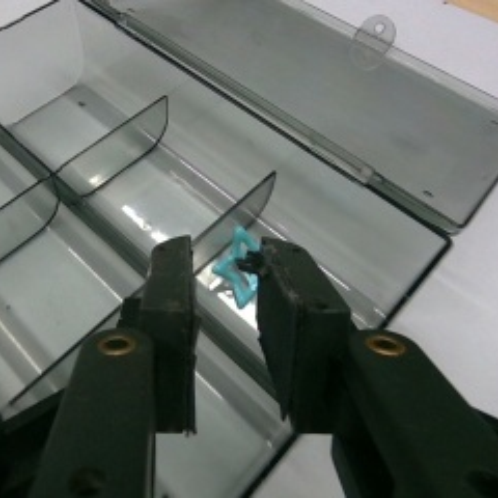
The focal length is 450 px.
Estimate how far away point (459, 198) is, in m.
0.192
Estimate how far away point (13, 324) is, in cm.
16.4
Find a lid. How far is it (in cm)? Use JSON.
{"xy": [397, 123], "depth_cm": 21.5}
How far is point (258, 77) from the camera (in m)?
0.232
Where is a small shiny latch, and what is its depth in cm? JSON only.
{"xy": [376, 34], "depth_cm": 24.9}
